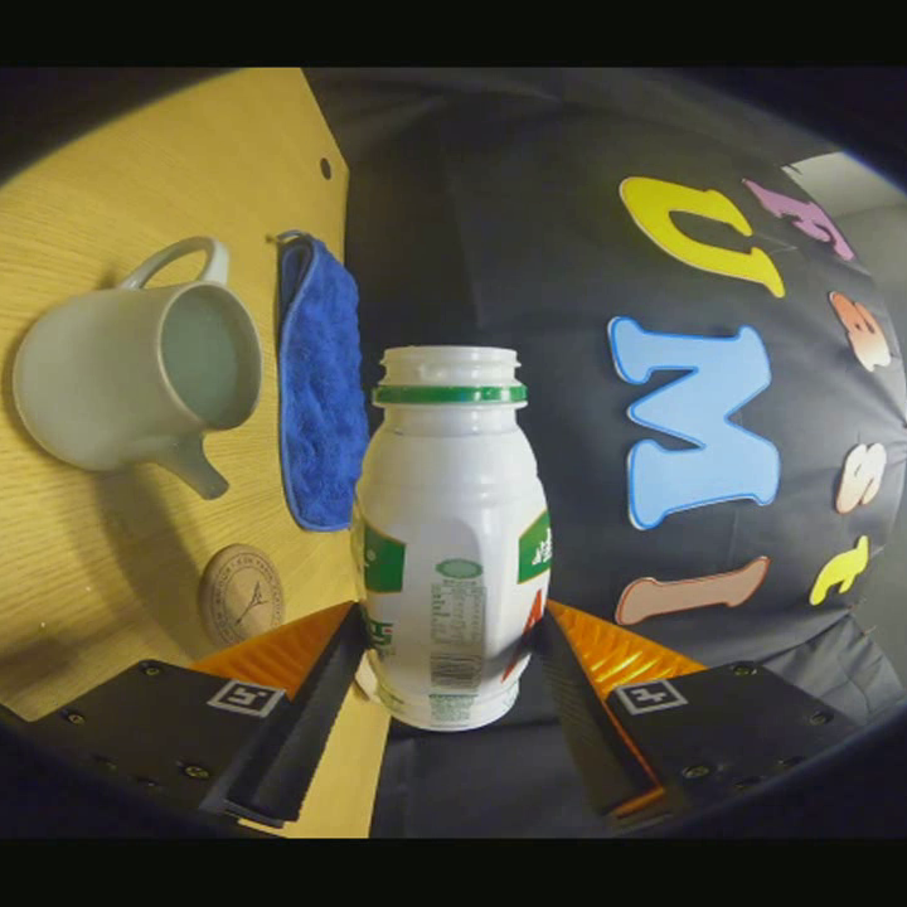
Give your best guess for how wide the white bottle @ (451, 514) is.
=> Approximately 56 millimetres
